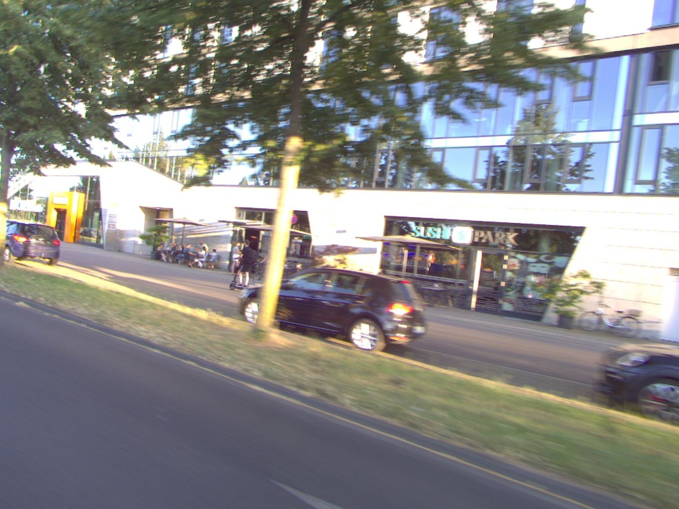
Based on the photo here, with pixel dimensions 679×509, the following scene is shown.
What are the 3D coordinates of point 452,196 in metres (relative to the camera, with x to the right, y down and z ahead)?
(4.91, -2.45, 18.52)

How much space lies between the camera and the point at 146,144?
30.0m

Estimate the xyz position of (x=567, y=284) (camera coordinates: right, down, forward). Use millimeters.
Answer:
(7814, 1013, 14650)

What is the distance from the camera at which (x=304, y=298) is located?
8.30 metres

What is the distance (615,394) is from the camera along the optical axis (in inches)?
228

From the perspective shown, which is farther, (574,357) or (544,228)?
(544,228)

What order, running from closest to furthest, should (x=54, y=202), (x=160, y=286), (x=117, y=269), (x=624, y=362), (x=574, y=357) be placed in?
1. (x=624, y=362)
2. (x=574, y=357)
3. (x=160, y=286)
4. (x=117, y=269)
5. (x=54, y=202)

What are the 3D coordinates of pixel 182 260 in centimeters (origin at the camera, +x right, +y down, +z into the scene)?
(-984, 37, 2594)

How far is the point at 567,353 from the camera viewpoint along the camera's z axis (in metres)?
10.6

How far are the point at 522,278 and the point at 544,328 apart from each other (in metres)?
2.75

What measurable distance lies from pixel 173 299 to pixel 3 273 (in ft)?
14.3

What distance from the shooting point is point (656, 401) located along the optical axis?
5543mm

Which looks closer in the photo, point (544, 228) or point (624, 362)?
point (624, 362)

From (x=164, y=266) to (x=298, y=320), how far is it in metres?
17.2

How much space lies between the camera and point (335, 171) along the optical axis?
7.61 metres

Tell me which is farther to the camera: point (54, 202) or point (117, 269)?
point (54, 202)

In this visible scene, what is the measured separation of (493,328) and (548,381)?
6.32 m

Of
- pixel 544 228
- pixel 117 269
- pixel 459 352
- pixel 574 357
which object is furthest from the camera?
pixel 117 269

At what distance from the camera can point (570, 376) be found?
8.03m

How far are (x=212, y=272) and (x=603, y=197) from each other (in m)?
18.4

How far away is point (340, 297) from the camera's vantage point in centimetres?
800

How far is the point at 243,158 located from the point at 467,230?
13.0 metres

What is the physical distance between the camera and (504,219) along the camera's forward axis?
17.4 meters
